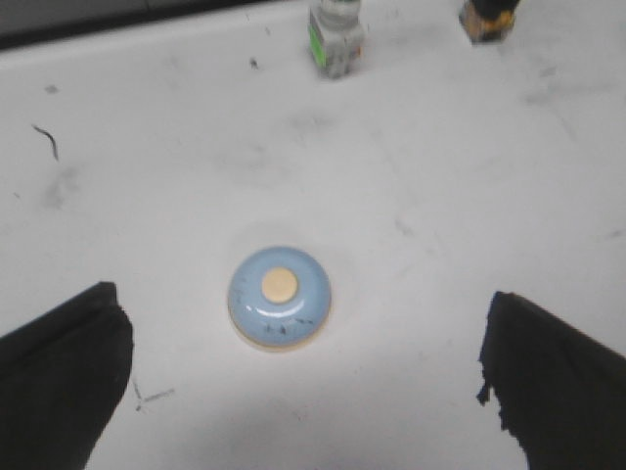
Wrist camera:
Point column 564, row 362 and point column 373, row 443 differ in depth, and the closer of them is point column 564, row 362.
Point column 153, row 114 appears at a camera distance of 34.4 centimetres.
Along the camera's viewing axis, point column 183, row 211 is 31.6 centimetres out.
Point column 227, row 112 sits 34.9 centimetres from the camera.
Point column 564, row 362 and point column 428, row 158 sit about 27.9 centimetres from each other.
